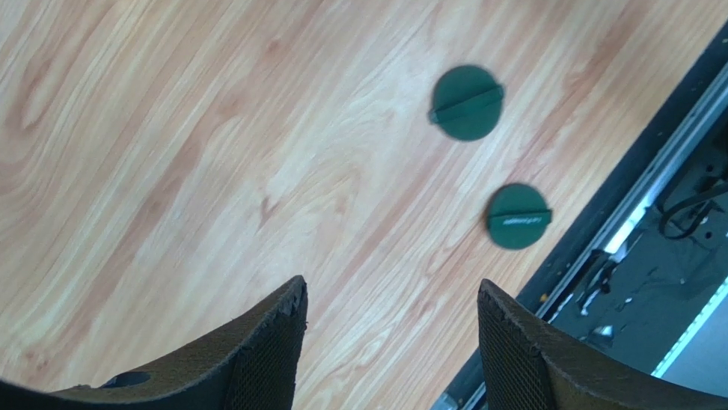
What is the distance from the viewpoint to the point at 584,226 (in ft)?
1.280

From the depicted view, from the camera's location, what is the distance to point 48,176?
0.331 metres

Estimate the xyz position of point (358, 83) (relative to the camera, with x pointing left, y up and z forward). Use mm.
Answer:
(4, 84, 343)

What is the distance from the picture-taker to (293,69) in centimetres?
33.7

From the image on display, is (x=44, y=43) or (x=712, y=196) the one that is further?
(x=712, y=196)

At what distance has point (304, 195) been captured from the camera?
0.352 m

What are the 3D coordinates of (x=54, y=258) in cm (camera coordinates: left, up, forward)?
(21.1, -3.7, 34.1)

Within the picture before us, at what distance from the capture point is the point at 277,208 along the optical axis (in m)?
0.352

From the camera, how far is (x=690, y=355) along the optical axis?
16.28 inches

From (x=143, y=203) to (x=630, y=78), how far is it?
1.213ft

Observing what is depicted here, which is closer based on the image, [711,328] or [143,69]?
[143,69]

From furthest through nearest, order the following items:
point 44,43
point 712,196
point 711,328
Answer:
point 711,328 → point 712,196 → point 44,43

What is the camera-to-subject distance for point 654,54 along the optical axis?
1.193 feet

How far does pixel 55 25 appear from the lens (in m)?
0.316

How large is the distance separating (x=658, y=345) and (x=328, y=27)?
1.250ft

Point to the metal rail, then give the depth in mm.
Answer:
(684, 144), 379 mm

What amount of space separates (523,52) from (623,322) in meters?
0.243
